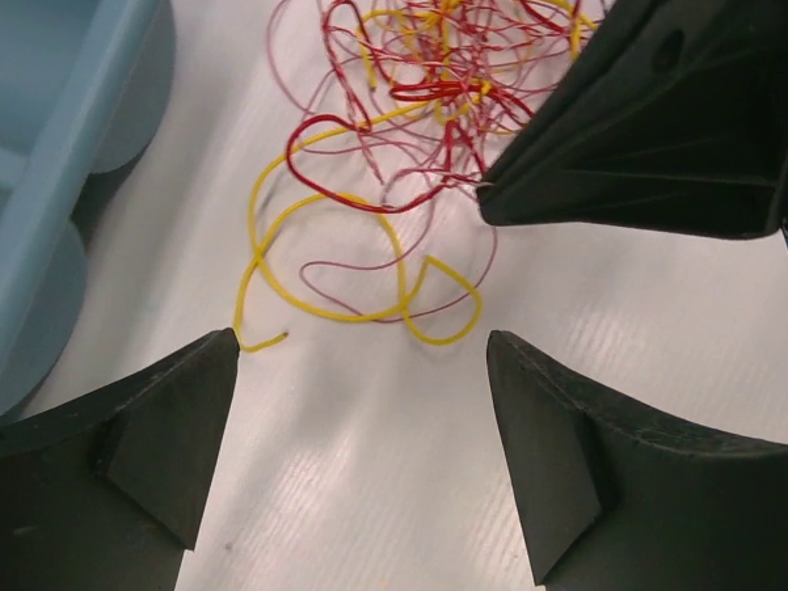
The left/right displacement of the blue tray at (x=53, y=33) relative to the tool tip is 16.9 centimetres left.
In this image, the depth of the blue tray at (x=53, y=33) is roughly 27.1 centimetres.
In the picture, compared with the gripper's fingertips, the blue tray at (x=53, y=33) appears higher.
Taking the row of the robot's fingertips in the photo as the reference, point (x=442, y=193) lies above it.
